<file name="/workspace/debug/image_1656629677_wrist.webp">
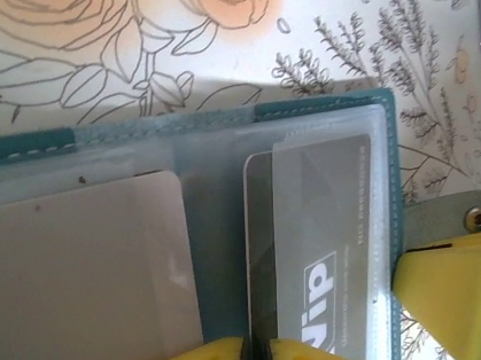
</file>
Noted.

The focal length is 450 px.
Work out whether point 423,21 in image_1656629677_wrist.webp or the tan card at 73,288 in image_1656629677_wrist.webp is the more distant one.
point 423,21 in image_1656629677_wrist.webp

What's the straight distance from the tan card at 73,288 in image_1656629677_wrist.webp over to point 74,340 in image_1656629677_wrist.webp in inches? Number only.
0.3

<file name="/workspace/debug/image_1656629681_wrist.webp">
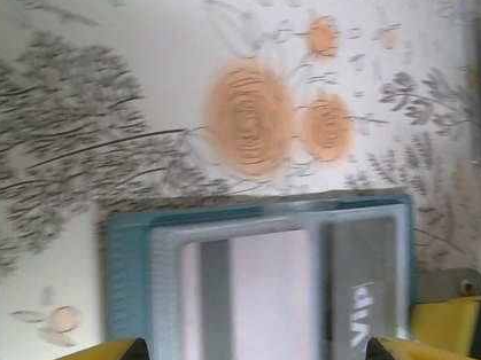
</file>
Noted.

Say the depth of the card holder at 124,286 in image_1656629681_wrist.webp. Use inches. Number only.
5.3

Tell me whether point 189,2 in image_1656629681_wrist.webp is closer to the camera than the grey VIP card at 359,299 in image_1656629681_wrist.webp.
yes

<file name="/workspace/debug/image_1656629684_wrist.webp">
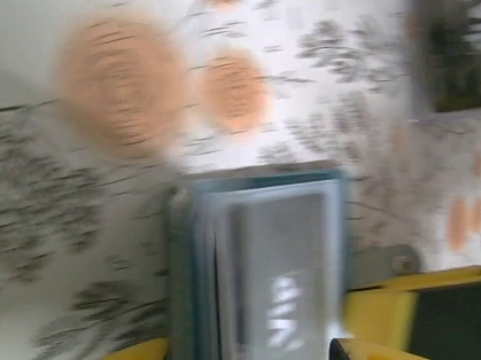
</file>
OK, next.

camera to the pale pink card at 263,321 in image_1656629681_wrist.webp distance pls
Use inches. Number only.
6.0

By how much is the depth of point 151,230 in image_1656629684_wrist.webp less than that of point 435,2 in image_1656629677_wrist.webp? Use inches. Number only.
1.1

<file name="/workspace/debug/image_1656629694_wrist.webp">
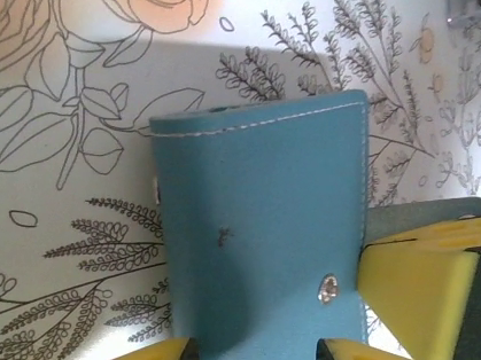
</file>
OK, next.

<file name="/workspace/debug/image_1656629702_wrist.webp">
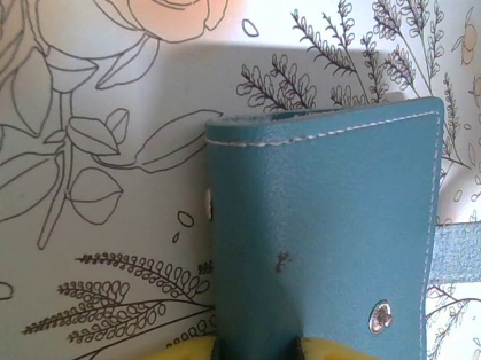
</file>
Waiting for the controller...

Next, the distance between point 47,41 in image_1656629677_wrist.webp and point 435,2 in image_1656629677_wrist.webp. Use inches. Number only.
5.6

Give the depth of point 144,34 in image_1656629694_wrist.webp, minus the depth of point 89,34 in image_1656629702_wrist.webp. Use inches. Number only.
1.1

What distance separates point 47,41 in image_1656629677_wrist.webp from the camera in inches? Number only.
3.2

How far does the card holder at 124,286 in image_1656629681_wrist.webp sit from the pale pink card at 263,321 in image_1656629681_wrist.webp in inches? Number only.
2.0

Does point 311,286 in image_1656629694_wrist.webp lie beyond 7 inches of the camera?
no

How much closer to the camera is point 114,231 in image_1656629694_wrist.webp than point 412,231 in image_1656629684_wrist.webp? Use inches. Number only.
6.3

